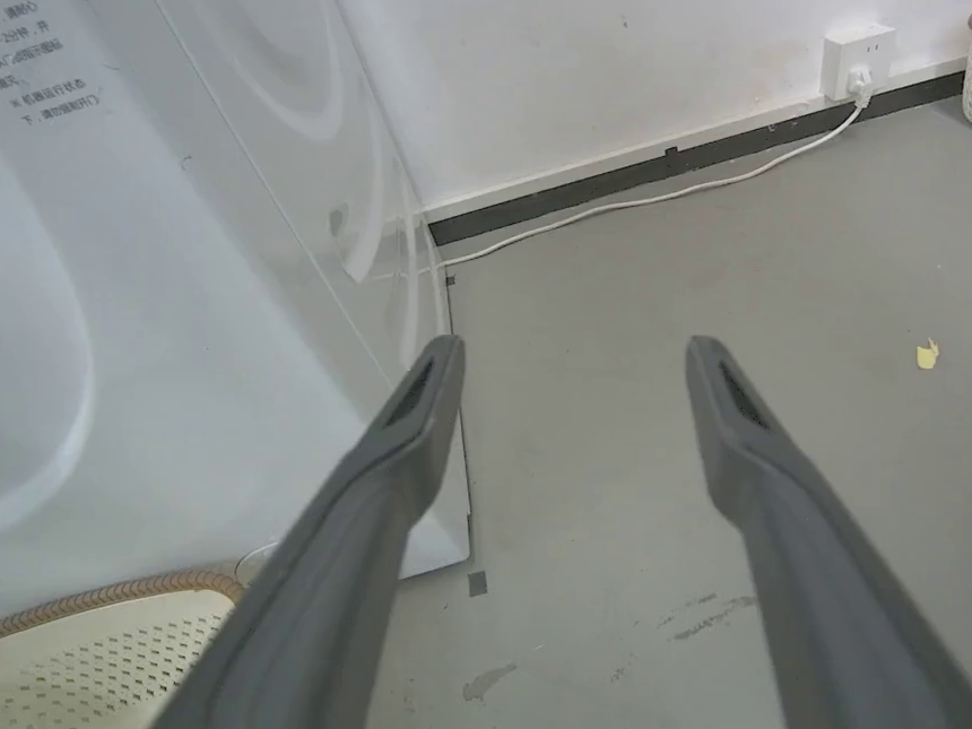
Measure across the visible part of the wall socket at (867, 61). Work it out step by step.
Physical span ≈ 10.0 cm
Edge pixels: (823, 60), (891, 63)
Span in pixels = √((891 − 823)² + (63 − 60)²) = 68 px
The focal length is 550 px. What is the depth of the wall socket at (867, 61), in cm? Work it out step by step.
Distance from the camera = focal length × physical span ÷ span in pixels = 550 × 10.0 ÷ 68 = 80.9 cm
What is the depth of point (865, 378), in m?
0.567
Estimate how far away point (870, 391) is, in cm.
55.5
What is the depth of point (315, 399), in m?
0.313
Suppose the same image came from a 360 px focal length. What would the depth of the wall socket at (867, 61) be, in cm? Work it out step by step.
Distance from the camera = focal length × physical span ÷ span in pixels = 360 × 10.0 ÷ 68 = 52.9 cm
